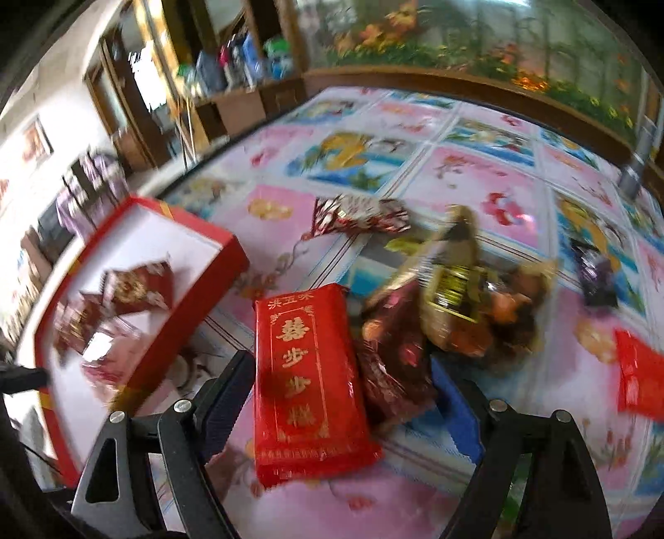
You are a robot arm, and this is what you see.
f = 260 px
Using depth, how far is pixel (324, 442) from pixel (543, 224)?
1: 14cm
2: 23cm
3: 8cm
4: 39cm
2: 23cm
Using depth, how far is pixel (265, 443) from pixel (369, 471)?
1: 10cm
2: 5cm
2: 5cm
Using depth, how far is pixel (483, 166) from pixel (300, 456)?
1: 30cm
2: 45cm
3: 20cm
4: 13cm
1: 30cm
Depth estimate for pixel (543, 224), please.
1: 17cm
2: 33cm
1: 17cm
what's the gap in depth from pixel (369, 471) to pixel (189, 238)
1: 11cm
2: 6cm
1: 11cm
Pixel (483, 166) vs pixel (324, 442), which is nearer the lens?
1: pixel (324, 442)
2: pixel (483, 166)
1: pixel (324, 442)
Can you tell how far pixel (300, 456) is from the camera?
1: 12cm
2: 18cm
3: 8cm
3: 8cm
